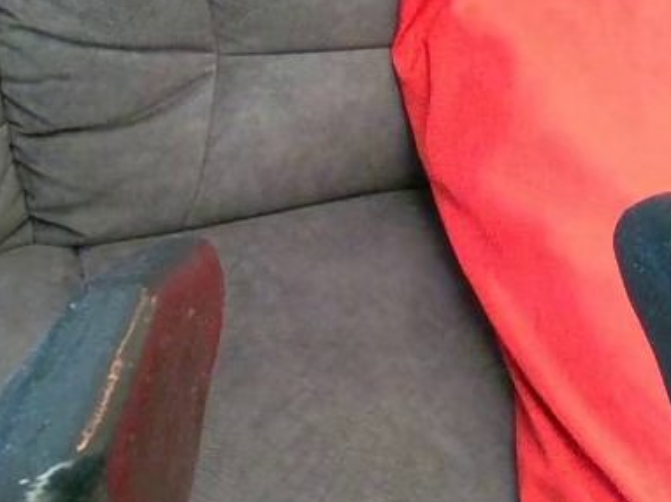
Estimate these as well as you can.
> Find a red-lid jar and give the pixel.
Can't see any red-lid jar
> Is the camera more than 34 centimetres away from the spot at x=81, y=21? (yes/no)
Yes
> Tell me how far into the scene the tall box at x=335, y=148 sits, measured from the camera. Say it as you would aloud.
No tall box visible
